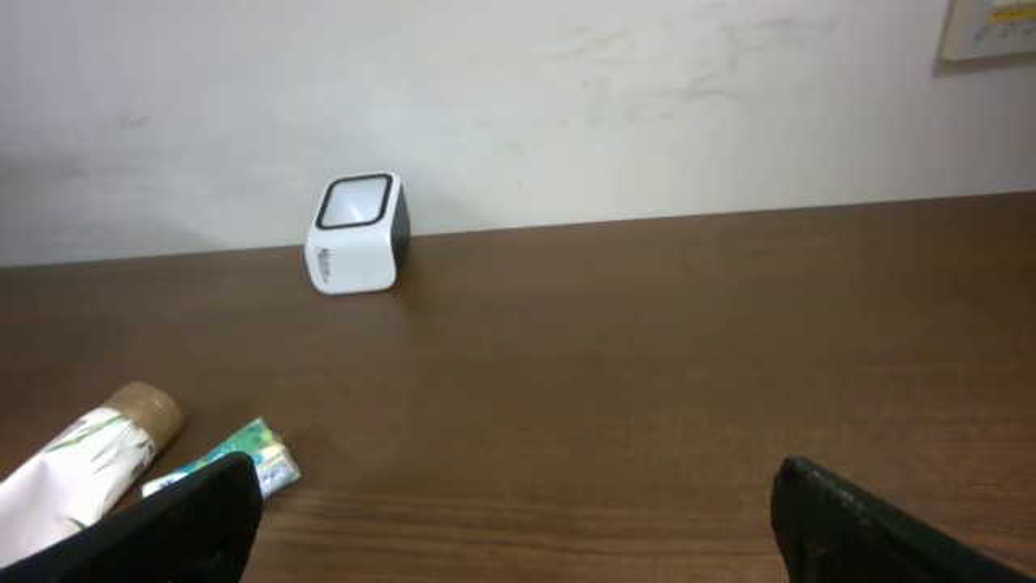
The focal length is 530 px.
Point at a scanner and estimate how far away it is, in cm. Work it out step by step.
Pixel: (358, 232)
Endpoints: (306, 238), (409, 229)
Size in the image = √((409 − 306)² + (238 − 229)²) = 103 px
Actual size ≈ 10.7 cm
Depth = focal length × actual size ÷ size in the image = 530 × 10.7 ÷ 103 = 55.1 cm
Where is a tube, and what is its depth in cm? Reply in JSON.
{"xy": [81, 462], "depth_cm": 30.7}
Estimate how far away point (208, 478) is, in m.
0.081
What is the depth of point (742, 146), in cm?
57.0
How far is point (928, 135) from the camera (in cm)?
54.5
